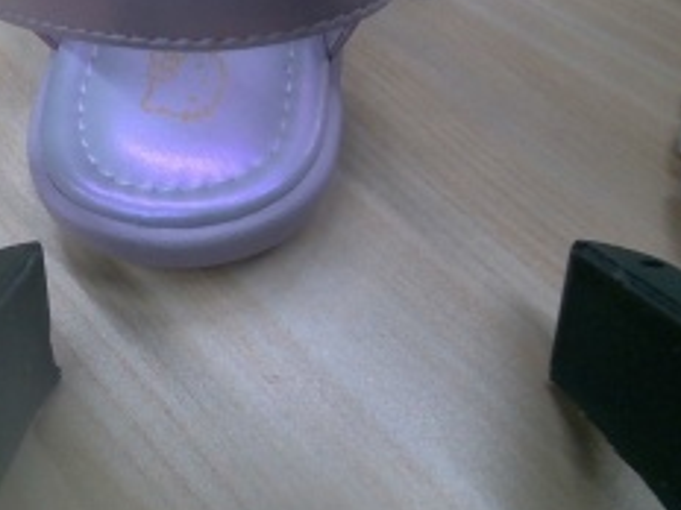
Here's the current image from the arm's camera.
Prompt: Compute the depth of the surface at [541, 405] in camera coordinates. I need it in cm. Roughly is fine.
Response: 10 centimeters

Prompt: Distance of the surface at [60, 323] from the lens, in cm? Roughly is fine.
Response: 10 centimeters

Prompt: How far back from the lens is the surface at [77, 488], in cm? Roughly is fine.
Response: 9 centimeters

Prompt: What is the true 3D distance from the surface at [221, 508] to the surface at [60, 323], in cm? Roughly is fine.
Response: 4 centimeters

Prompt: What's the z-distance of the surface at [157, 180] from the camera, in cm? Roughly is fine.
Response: 10 centimeters

